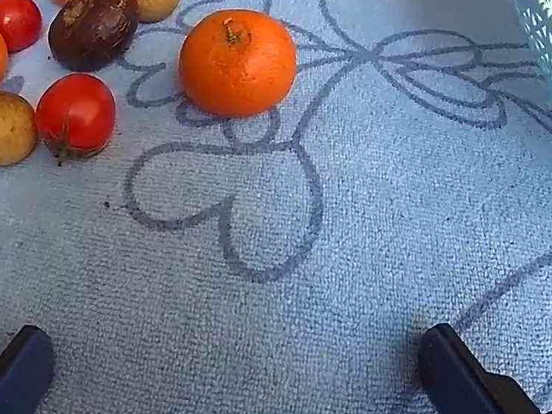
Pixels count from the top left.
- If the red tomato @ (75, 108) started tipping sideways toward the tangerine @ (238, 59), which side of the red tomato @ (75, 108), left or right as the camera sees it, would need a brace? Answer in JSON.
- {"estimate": "right"}
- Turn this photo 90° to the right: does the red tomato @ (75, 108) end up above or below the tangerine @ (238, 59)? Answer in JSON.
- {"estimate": "above"}
